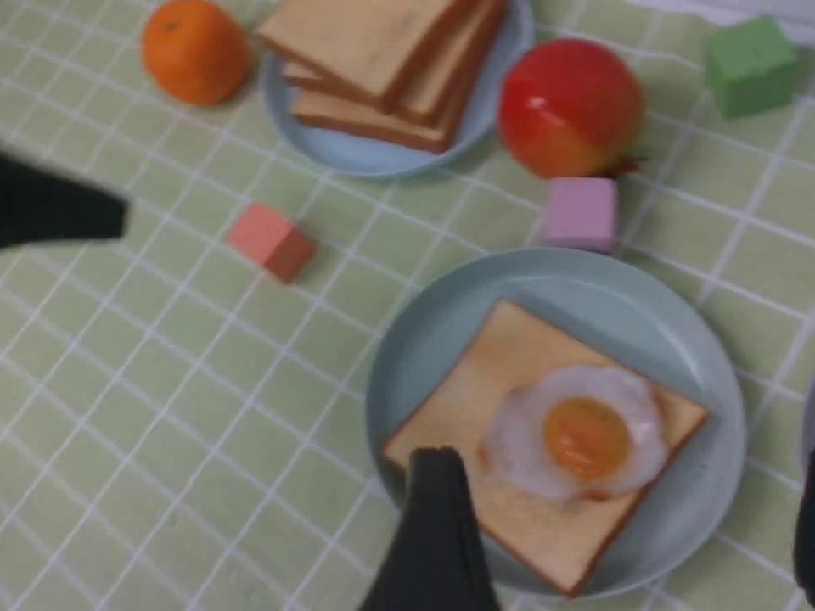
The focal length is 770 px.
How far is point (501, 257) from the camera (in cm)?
43.4
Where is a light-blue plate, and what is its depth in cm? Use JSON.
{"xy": [361, 158], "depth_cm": 51.6}
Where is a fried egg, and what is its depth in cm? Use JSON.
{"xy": [571, 446], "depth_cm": 36.5}
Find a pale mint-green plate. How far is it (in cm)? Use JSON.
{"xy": [594, 295], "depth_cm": 42.3}
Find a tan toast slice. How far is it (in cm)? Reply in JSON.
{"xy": [557, 537], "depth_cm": 35.9}
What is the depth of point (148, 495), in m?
0.483
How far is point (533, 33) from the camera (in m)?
0.504
